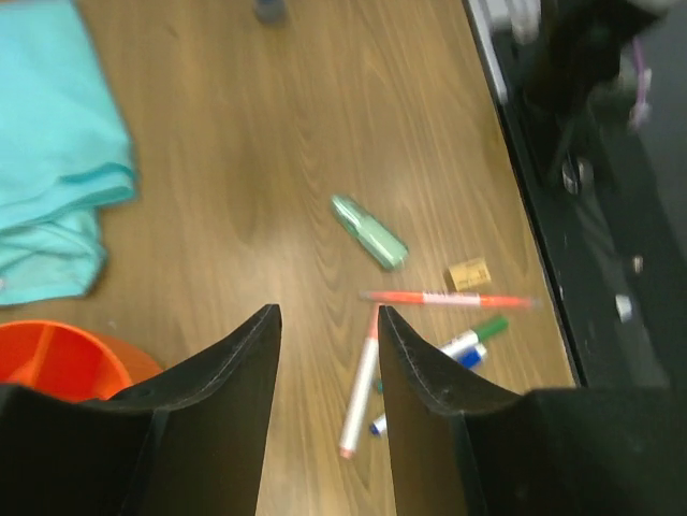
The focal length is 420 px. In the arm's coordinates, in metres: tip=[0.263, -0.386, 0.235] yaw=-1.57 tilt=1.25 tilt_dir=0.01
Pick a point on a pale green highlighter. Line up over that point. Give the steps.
Pale green highlighter: pixel (382, 244)
Spot straight below the gripper: (342, 379)
Error right in the image ≈ 0.035 m
Error up in the image ≈ 0.110 m
Image right, in the arm's axes = (cos(yaw), sin(yaw)) = (cos(-1.57), sin(-1.57)) = (0.001, -1.000)
Image up, in the arm's axes = (-sin(yaw), cos(yaw)) = (1.000, 0.001)
Move = error right × image right + error up × image up = 0.035 × (0.001, -1.000) + 0.110 × (1.000, 0.001) = (0.110, -0.035) m
Goal = tip + move = (0.263, -0.386) + (0.110, -0.035) = (0.373, -0.421) m
Length of the move = √(0.110² + (-0.035)²) = 0.115 m
Lined up already (within 0.02 m)? 0.115 ≥ 0.02, so no
